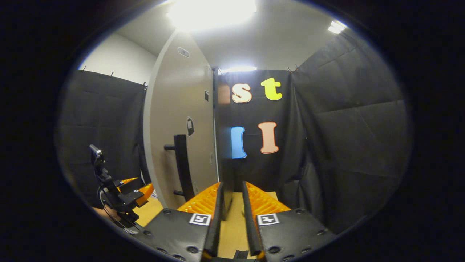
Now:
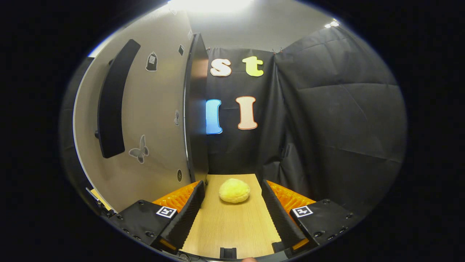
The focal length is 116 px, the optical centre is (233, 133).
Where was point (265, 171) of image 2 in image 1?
[285, 189]
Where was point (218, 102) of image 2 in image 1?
[242, 129]
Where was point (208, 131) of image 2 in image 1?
[234, 156]
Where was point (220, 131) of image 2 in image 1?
[244, 155]
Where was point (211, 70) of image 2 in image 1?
[233, 96]
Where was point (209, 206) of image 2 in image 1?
[234, 222]
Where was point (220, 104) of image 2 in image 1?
[244, 131]
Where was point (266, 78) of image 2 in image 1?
[285, 101]
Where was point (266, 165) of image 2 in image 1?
[286, 184]
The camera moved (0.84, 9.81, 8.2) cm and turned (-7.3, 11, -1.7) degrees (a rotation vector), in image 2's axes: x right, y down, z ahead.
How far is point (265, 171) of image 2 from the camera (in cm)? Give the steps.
Same point in image 1: (285, 189)
Lens distortion: too large to triangulate
Depth ≈ 91.4 cm
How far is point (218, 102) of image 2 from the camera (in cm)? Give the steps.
Same point in image 1: (242, 129)
Lens distortion: too large to triangulate
Depth ≈ 82.3 cm
